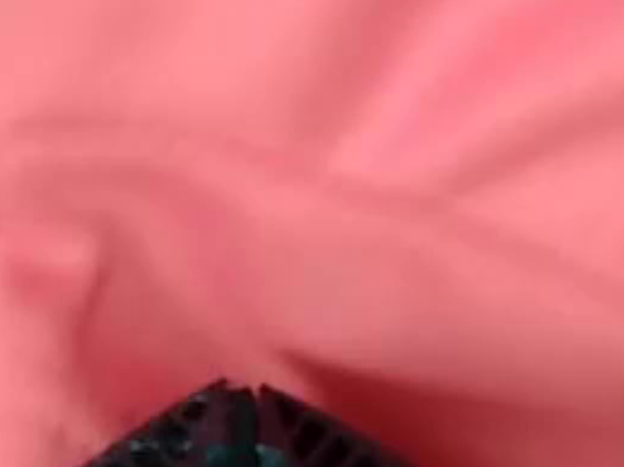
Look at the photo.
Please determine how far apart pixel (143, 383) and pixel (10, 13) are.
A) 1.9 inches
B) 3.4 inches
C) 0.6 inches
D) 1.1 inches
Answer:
A)
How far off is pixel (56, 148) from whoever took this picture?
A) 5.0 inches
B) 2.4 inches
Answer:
A)
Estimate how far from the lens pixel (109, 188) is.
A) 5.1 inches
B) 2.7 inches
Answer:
A)
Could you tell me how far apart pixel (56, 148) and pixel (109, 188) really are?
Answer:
0.3 inches.
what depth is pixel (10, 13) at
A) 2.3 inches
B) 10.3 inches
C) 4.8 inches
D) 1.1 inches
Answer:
C)
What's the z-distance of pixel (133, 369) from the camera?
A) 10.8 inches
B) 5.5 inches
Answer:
B)
